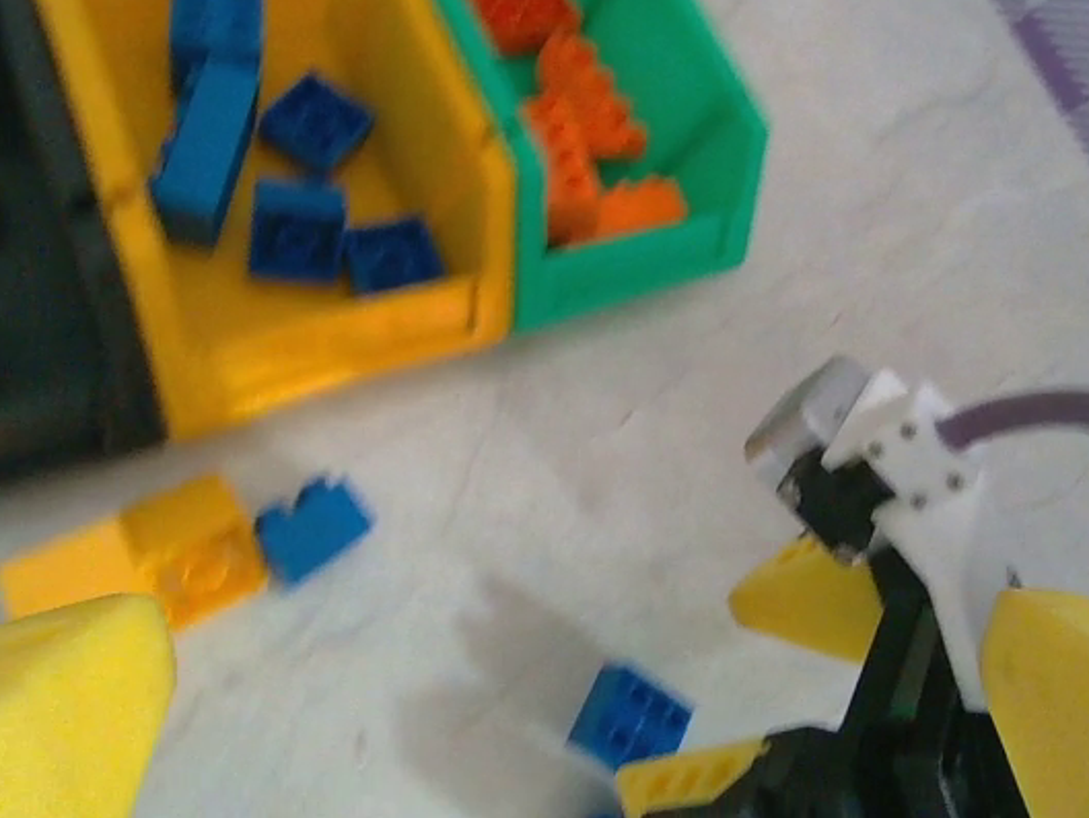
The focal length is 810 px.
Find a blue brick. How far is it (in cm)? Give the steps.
Pixel: (299, 219)
Edge pixels: (251, 226), (345, 236)
Apparent span = sqrt((345 - 251)^2 + (236 - 226)^2) = 95 px
True span: about 3.2 cm
Distance = focal length * true span / apparent span = 810 * 3.2 / 95 = 27.3 cm
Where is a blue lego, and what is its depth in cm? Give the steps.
Pixel: (628, 720)
Edge pixels: (609, 769), (651, 684)
Apparent span = sqrt((651 - 609)^2 + (769 - 684)^2) = 95 px
True span: about 3.1 cm
Distance = focal length * true span / apparent span = 810 * 3.1 / 95 = 26.4 cm
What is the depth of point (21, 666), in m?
0.072
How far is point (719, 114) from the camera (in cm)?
34.0
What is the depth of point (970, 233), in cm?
48.9
